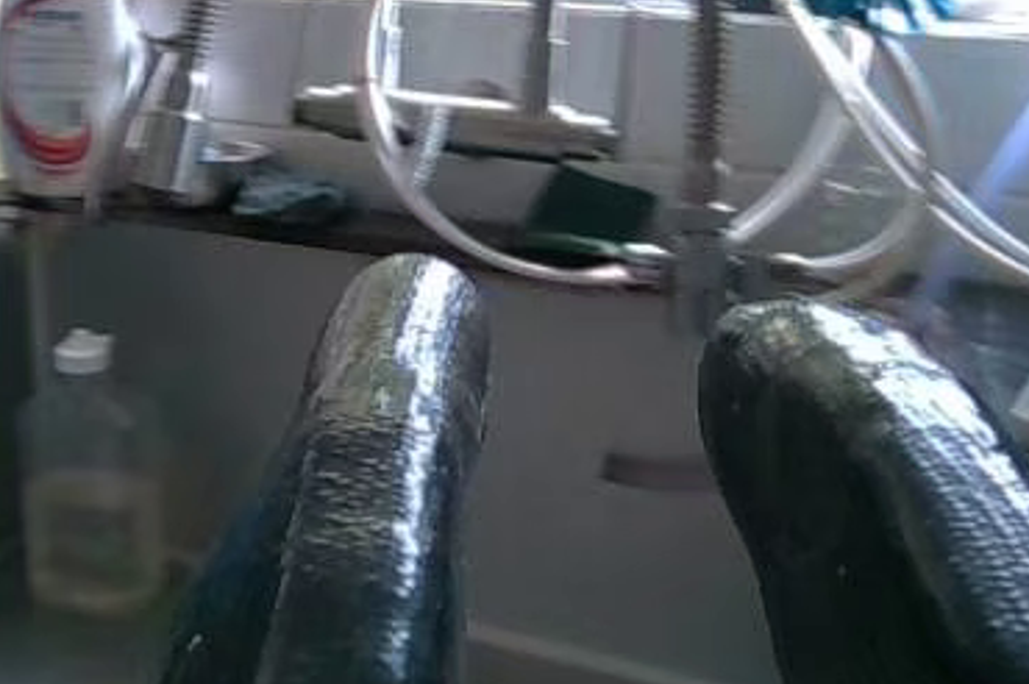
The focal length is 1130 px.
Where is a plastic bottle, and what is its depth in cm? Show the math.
Position in the image: (93, 499)
Endpoints: (85, 331), (97, 612)
Apparent size = √((97 - 85)² + (612 - 331)²) = 281 px
Actual size ≈ 16.5 cm
Distance = focal length × actual size / apparent size = 1130 × 16.5 / 281 = 66.4 cm
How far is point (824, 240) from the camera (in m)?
0.559
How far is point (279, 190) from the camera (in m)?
0.641
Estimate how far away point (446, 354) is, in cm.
8.7
